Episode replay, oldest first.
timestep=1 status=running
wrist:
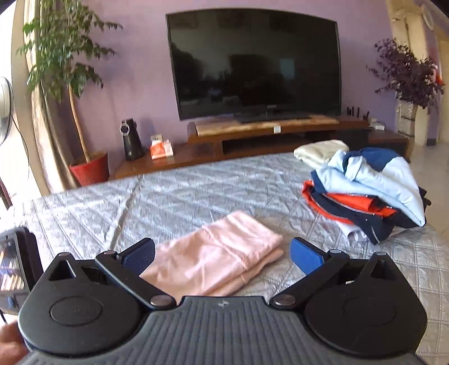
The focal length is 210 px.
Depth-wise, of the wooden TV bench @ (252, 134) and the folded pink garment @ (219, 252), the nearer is the folded pink garment.
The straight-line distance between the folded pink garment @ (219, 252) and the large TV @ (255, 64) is 101.0 centimeters.
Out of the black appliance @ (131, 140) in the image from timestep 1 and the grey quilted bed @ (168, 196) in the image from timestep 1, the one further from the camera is the black appliance.
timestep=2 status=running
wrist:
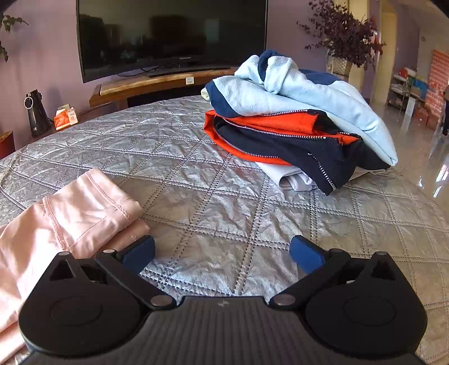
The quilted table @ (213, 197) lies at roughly 17.2 centimeters from the camera.
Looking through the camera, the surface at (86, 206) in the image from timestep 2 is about 15.3 centimeters away.
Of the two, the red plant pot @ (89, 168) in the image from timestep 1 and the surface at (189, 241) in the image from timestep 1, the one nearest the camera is the surface at (189, 241) in the image from timestep 1.
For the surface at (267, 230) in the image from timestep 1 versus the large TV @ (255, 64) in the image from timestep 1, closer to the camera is the surface at (267, 230) in the image from timestep 1.
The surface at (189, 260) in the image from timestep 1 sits 25.5 centimeters from the camera.
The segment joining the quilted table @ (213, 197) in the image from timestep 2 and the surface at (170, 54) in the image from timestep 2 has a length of 95.0 centimeters.
